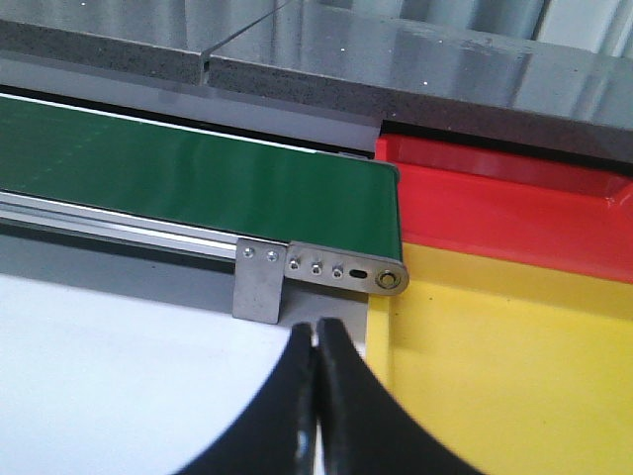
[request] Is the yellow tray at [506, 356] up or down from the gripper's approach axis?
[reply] Down.
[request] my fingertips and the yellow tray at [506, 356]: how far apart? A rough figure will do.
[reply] Roughly 28 cm.
